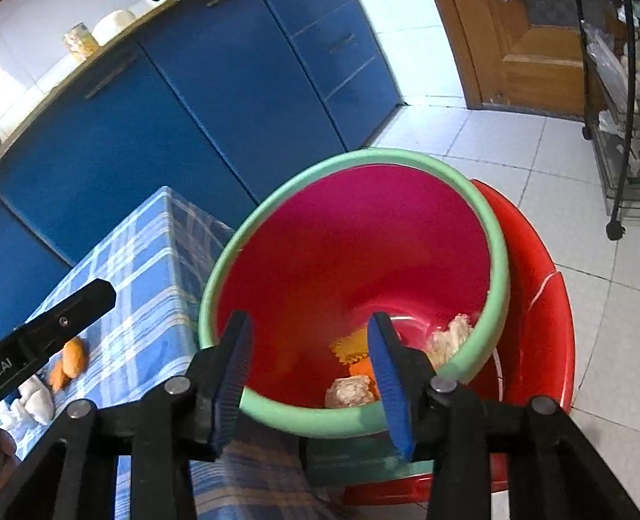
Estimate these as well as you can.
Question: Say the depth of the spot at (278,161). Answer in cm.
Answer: 97.5 centimetres

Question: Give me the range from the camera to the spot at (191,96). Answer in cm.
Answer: 72.5 centimetres

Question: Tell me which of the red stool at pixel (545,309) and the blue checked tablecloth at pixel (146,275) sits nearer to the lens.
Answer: The red stool

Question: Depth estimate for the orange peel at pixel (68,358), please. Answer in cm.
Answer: 27.0 centimetres

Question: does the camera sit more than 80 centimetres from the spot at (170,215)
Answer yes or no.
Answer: No

